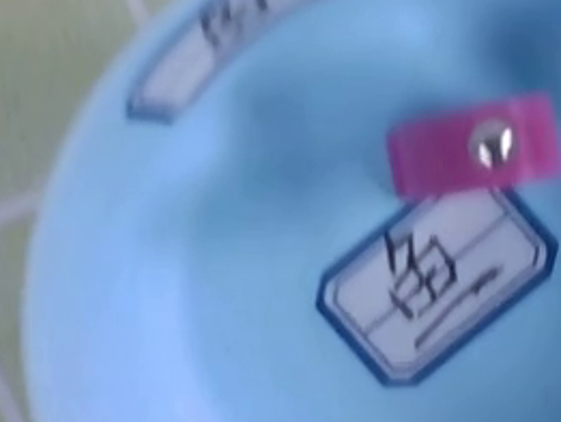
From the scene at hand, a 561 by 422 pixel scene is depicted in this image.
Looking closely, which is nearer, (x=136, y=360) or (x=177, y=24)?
(x=177, y=24)

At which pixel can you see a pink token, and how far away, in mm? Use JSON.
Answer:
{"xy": [471, 147], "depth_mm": 178}

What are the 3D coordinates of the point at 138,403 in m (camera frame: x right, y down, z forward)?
(-0.022, 0.030, 0.202)

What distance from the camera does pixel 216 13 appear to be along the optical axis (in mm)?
182

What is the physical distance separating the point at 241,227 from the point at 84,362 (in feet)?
0.141

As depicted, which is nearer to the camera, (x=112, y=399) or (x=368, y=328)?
(x=112, y=399)

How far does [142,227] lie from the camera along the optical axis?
0.209 m

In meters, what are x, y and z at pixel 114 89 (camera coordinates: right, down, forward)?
(-0.022, -0.016, 0.176)

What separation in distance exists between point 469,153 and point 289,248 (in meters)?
0.049

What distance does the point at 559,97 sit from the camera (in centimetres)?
21.4

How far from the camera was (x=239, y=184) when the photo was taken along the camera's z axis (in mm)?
218

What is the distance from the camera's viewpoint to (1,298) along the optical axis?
22.2 cm

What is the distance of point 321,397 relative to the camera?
219 mm

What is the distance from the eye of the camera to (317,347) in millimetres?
219

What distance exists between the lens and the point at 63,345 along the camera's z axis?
0.181m

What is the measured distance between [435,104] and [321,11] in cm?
2.7

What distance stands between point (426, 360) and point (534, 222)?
0.029 metres
